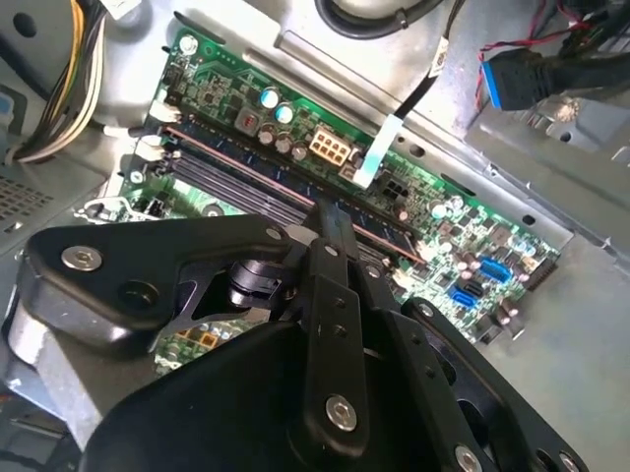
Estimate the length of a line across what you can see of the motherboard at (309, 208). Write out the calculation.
True span ≈ 23.8 cm
Edge pixels: (146, 125), (519, 315)
Span in pixels = √((519 - 146)² + (315 - 125)²) = 419 px
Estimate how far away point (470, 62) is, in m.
0.20
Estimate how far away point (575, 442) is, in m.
0.19
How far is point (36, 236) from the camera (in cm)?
6.9
